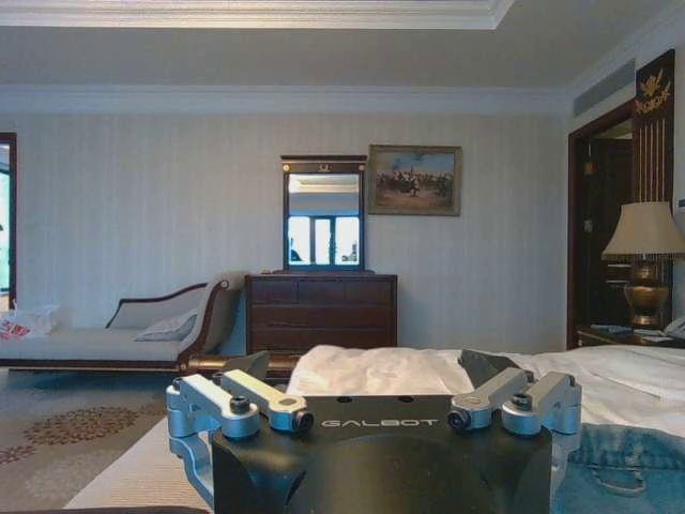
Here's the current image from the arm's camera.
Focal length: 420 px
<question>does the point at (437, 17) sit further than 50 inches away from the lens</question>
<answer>Yes</answer>
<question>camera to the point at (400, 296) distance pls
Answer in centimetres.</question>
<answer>366.3 centimetres</answer>
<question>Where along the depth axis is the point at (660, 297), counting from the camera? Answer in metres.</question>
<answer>2.342 metres</answer>
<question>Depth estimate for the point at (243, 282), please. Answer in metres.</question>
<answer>3.183 metres</answer>
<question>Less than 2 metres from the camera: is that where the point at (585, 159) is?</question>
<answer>No</answer>
